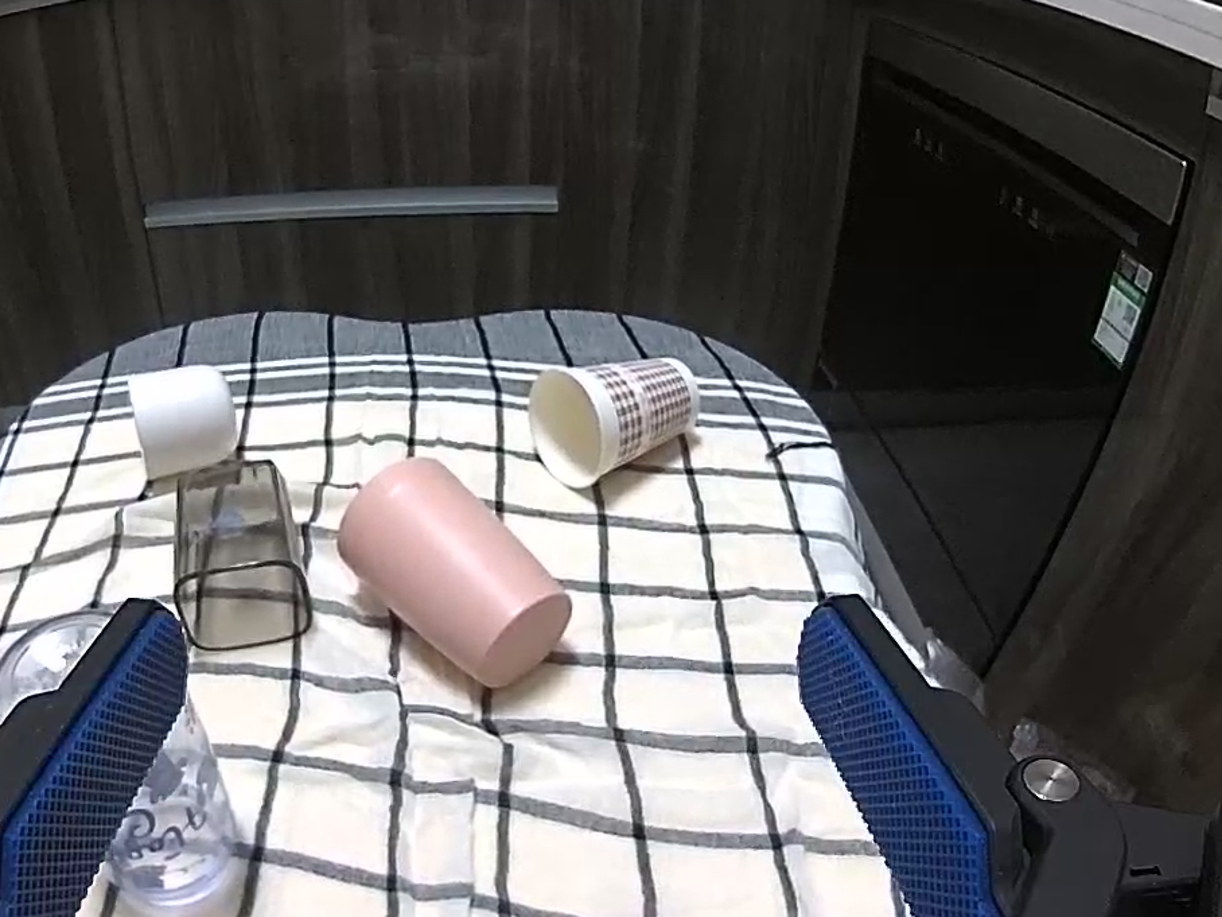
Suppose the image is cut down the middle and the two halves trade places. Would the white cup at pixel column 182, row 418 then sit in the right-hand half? Yes.
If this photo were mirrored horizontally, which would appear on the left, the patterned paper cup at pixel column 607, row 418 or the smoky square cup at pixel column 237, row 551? The patterned paper cup.
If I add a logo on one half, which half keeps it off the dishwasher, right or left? Left.
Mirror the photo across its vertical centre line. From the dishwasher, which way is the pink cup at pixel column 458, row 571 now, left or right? Right.
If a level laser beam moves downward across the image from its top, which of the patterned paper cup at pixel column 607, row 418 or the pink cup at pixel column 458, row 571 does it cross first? The patterned paper cup.
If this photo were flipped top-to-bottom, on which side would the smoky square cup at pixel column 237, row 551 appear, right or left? Left.
